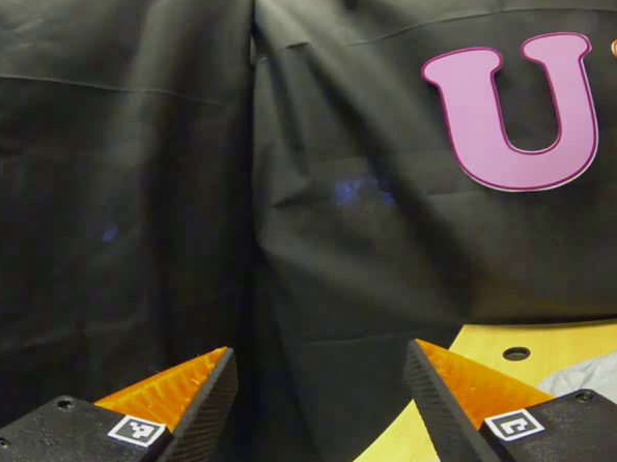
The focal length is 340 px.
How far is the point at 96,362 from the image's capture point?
0.355 meters

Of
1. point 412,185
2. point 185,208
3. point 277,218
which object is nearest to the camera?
point 185,208

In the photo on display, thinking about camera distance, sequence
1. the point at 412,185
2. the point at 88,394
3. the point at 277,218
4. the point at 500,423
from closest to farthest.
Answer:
the point at 500,423, the point at 88,394, the point at 412,185, the point at 277,218

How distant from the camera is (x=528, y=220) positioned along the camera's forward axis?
52.6 centimetres

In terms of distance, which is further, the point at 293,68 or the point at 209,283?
the point at 293,68

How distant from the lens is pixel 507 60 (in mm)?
466

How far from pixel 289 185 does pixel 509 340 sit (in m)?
0.593

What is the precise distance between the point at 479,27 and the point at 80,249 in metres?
0.811

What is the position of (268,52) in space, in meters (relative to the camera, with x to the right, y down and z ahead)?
(-0.100, -0.476, 0.675)

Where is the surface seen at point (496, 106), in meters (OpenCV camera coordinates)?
(0.350, -0.256, 0.504)

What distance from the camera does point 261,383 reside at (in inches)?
26.78

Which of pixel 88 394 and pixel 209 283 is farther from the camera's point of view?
pixel 209 283

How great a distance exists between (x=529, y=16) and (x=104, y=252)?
877 mm

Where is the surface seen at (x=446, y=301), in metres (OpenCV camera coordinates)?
(0.296, 0.180, 0.663)

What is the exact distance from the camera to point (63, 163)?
350mm

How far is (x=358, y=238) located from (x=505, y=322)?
0.396 m

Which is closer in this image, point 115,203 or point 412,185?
point 115,203

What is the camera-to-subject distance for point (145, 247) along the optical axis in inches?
17.41

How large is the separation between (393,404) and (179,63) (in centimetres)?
96.4

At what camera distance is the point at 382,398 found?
71.2cm

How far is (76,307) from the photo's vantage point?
350 mm

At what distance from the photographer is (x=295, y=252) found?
27.83 inches

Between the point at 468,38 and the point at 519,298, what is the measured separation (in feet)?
1.998
